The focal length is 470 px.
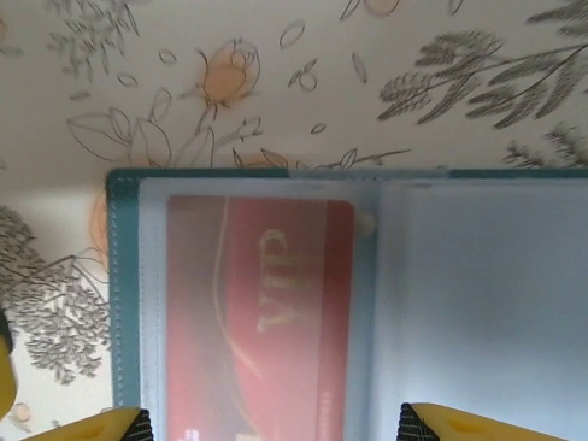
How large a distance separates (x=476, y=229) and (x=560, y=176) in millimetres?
24

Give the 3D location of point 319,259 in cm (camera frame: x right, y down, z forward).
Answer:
(0.7, 1.1, 13.0)

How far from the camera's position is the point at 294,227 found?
0.440ft

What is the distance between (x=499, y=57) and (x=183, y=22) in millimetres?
89

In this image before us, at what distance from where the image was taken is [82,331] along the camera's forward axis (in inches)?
6.30

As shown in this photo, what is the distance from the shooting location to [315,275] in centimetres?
13.0

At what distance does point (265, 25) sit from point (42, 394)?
0.494ft

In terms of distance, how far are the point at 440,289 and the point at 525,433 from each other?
1.90 inches

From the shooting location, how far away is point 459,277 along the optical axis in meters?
0.119

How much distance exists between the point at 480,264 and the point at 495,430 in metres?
0.050

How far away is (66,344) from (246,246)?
81 millimetres

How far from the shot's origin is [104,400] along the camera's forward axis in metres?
0.159

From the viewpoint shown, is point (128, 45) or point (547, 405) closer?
point (547, 405)

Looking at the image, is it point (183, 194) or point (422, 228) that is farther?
point (183, 194)

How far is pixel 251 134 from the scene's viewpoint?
14.0cm

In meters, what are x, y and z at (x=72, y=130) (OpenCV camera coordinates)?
(-0.075, -0.030, 0.156)

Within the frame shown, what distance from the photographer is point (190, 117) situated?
14.5 cm

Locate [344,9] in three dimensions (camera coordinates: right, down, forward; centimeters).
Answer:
(1.3, -5.7, 13.1)

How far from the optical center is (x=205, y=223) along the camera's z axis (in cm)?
14.2

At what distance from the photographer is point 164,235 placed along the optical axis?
0.145 meters
